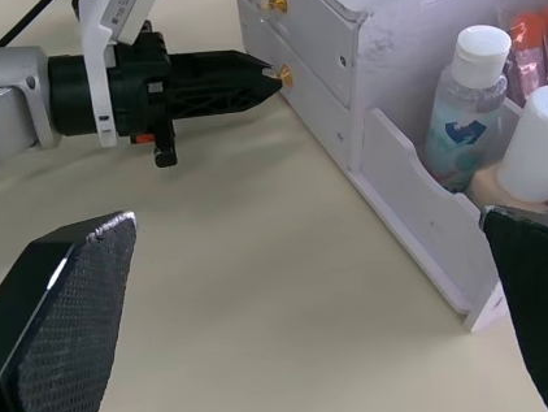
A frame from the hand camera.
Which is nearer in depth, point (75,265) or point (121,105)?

Of the two, point (75,265) and point (121,105), the one nearest the camera is point (75,265).

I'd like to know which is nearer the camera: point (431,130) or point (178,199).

Between point (431,130) and point (178,199), the lens is nearest to point (431,130).

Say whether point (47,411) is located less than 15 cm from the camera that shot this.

yep

